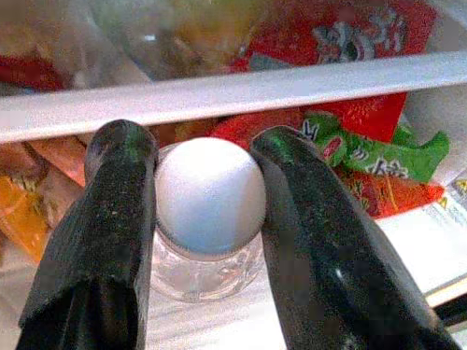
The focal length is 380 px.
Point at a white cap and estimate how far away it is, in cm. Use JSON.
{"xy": [210, 190], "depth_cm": 8.7}
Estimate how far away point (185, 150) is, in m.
0.09
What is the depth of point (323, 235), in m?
0.06
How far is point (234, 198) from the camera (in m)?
0.09
